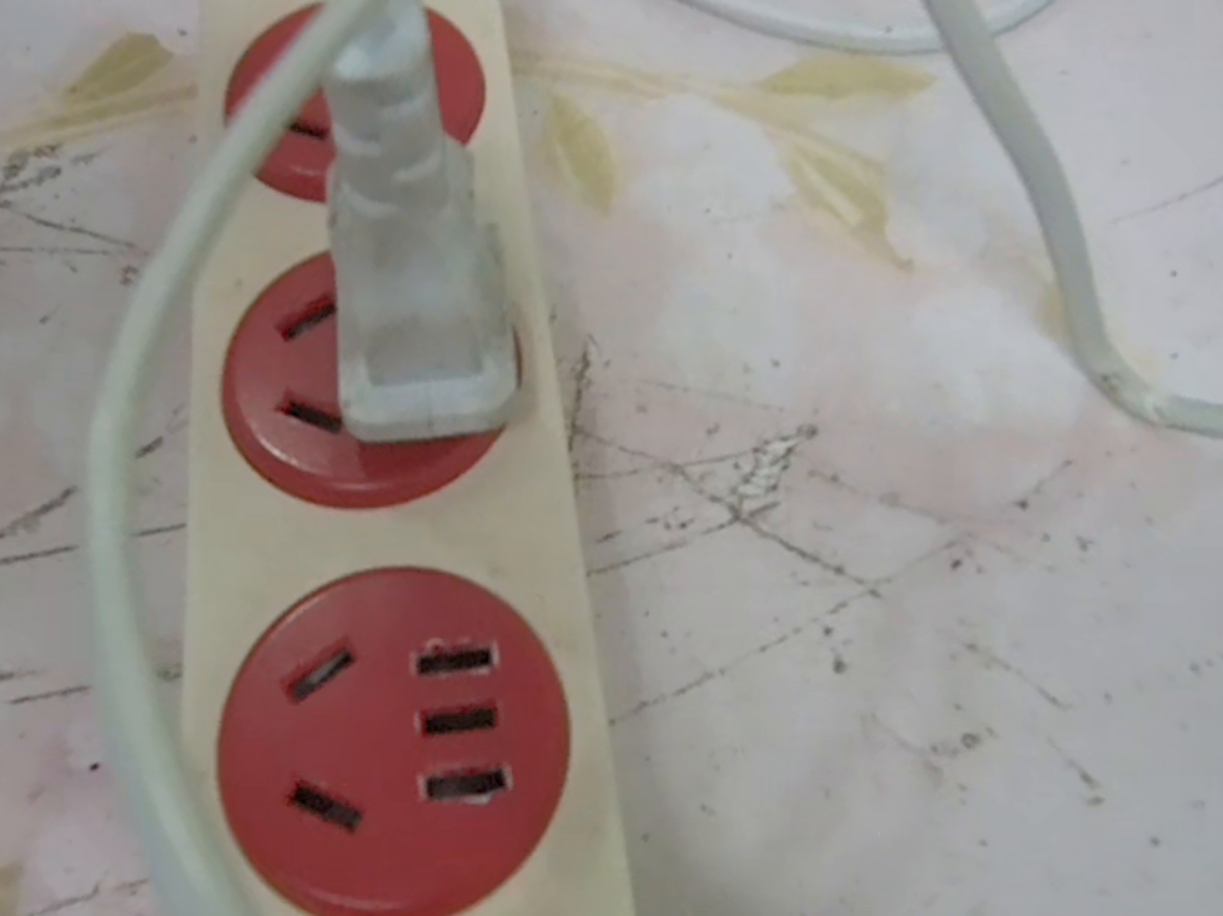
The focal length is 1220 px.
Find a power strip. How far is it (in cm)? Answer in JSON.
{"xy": [396, 737], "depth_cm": 12.7}
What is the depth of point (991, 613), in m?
0.16
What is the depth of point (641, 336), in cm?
18.7
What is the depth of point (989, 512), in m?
0.17
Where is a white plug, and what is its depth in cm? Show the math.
Pixel: (432, 367)
Opposite edges: (330, 219), (476, 209)
Span in the image = √((476 − 330)² + (219 − 209)²) = 146 px
Real span ≈ 1.6 cm
Depth = focal length × real span ÷ span in the image = 1220 × 1.6 ÷ 146 = 13.4 cm
